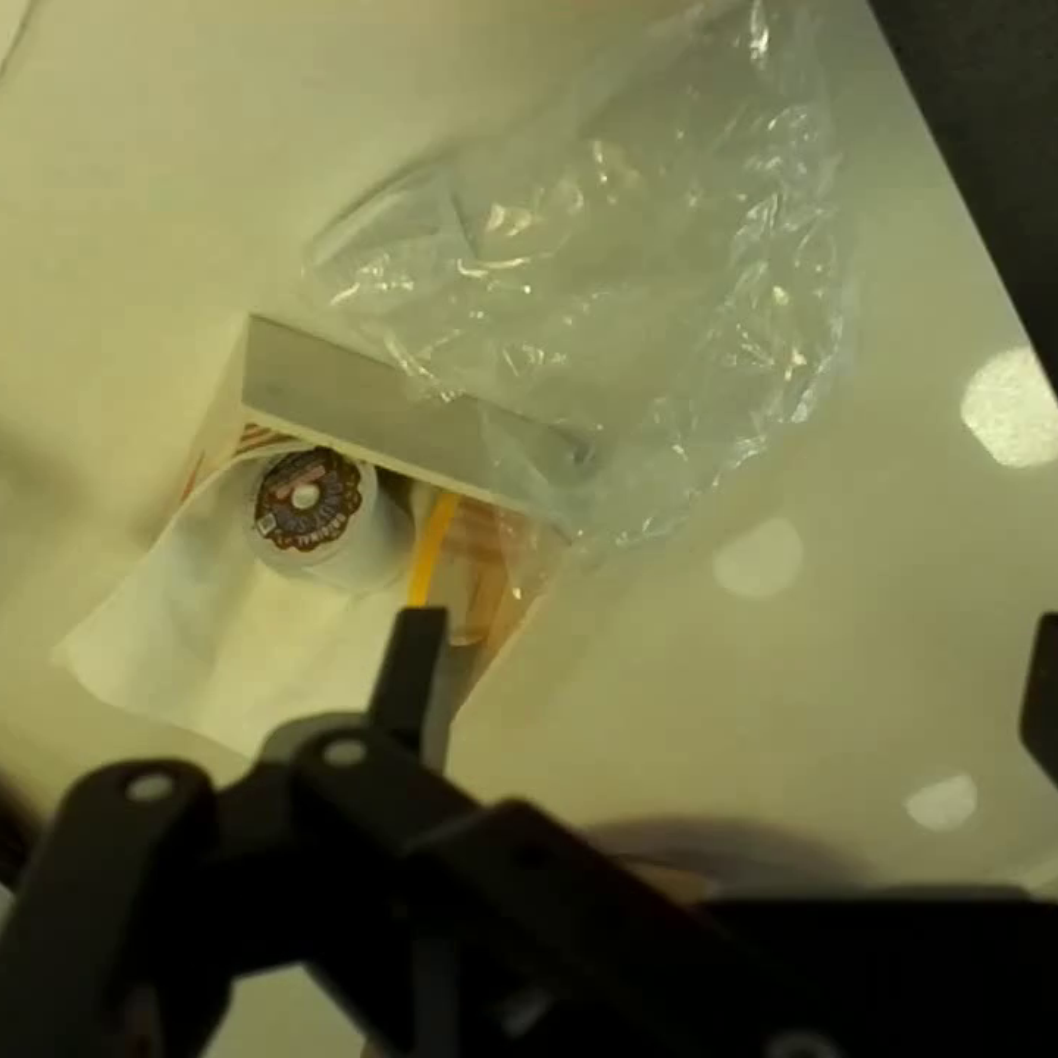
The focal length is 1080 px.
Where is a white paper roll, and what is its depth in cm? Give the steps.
Position in the image: (331, 534)
Endpoints: (252, 496), (411, 540)
Span in pixels = √((411 − 252)² + (540 − 496)²) = 165 px
Physical span ≈ 5.5 cm
Depth = focal length × physical span ÷ span in pixels = 1080 × 5.5 ÷ 165 = 36.0 cm
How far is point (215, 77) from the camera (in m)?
0.332
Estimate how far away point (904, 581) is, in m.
0.512
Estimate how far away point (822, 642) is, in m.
0.532
